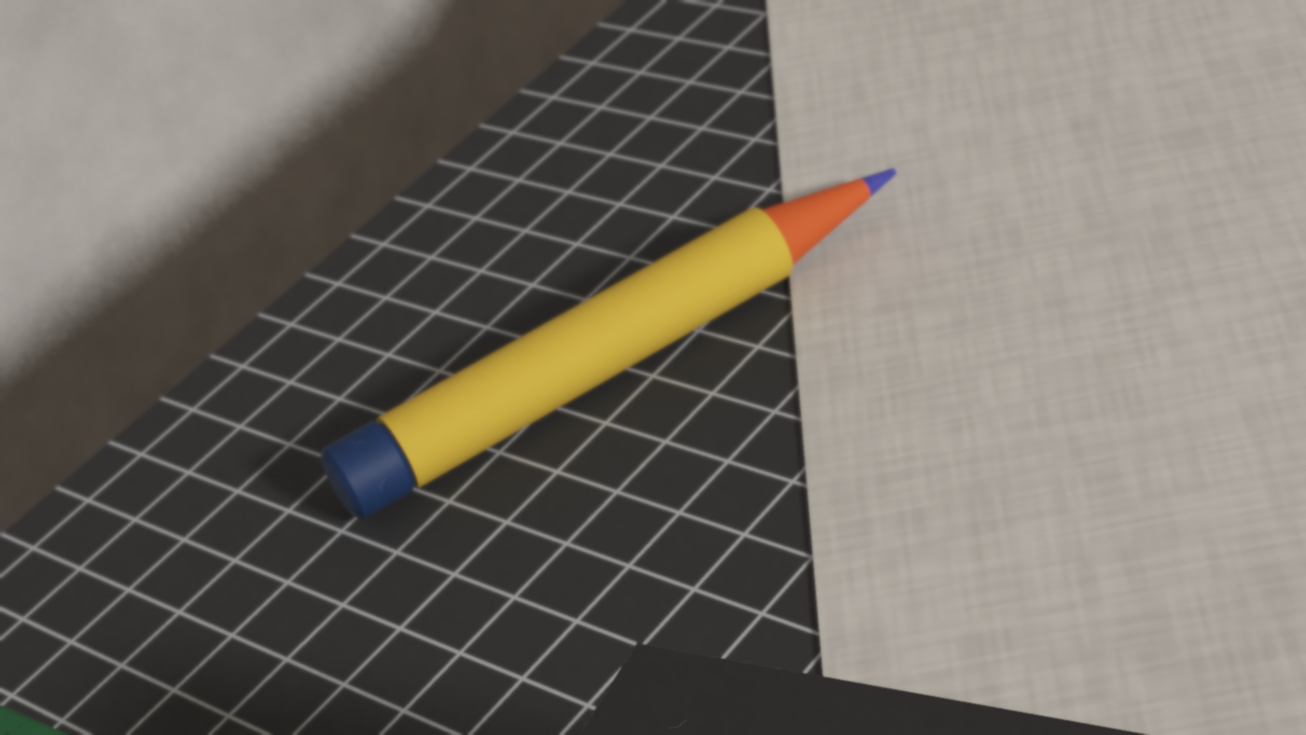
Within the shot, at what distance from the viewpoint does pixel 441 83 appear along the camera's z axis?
27.78 inches

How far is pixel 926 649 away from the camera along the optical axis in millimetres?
331

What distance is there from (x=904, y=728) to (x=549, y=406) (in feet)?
0.527

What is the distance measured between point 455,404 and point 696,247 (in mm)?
48

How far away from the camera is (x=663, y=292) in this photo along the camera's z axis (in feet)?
1.289

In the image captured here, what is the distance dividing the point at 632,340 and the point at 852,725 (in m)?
0.160

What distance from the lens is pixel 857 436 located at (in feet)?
1.215

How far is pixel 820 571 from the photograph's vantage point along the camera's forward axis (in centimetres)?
34.9

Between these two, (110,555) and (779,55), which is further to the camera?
(779,55)

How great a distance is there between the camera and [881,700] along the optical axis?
0.240 m

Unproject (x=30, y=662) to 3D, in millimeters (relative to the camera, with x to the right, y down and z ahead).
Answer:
(-97, 46, 379)

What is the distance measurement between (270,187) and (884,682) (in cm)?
37.3

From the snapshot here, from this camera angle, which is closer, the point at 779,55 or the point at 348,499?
the point at 348,499

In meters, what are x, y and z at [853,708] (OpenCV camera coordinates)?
(0.020, 0.034, 0.240)

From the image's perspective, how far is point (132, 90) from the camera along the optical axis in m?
0.621

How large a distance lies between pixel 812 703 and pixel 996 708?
0.019 m

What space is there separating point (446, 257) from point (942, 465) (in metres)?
0.119

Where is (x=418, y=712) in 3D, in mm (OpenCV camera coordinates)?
(-33, 49, 348)

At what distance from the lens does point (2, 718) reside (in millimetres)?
312

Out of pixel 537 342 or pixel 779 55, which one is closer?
pixel 537 342

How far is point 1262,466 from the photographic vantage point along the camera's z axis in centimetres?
34.2
